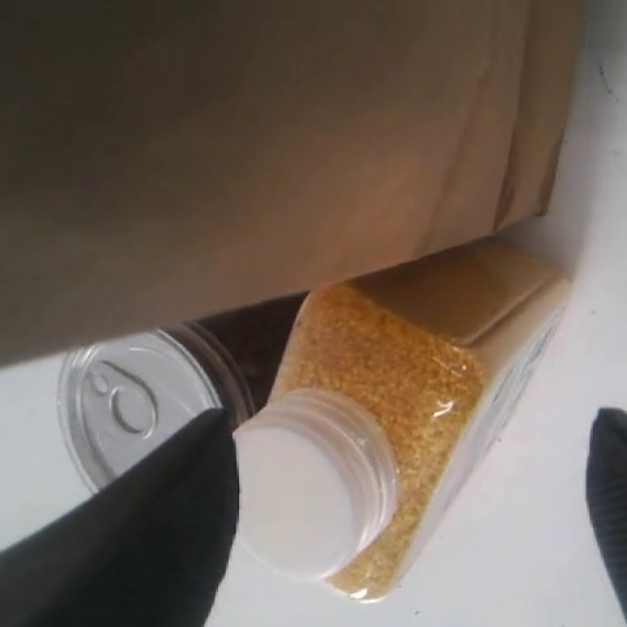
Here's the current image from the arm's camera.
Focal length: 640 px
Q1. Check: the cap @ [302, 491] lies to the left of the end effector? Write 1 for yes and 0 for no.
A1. 1

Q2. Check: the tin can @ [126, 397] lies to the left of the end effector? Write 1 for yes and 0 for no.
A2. 1

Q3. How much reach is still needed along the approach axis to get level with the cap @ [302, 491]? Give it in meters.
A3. 0.016 meters

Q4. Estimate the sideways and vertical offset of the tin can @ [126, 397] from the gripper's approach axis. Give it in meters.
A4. 0.096 meters left and 0.041 meters down

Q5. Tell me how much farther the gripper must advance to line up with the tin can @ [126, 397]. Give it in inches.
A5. 3.6 inches

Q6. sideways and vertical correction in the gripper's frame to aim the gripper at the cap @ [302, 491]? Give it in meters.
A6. 0.024 meters left and 0.021 meters down

